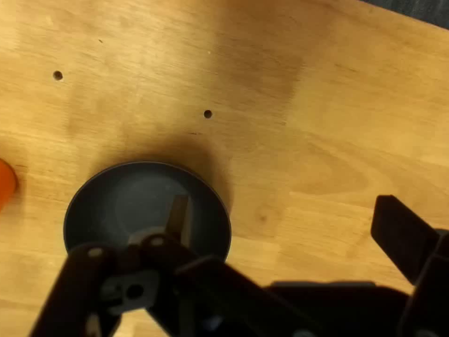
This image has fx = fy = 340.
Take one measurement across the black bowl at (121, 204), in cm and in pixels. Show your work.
True size ≈ 16.2 cm
Edge pixels: (70, 203), (227, 213)
Size in pixels = √((227 - 70)² + (213 - 203)²) = 157 px
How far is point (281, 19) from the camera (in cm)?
35.1
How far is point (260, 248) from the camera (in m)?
0.447
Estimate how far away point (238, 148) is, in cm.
39.6
